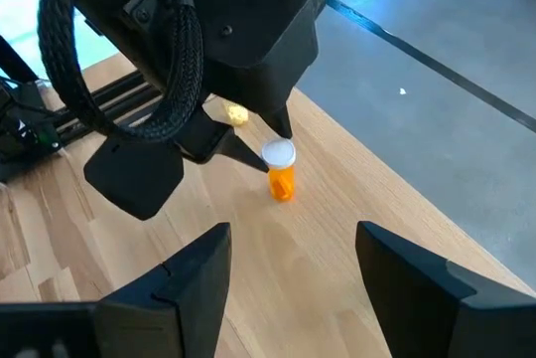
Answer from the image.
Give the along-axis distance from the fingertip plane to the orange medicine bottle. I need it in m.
0.150
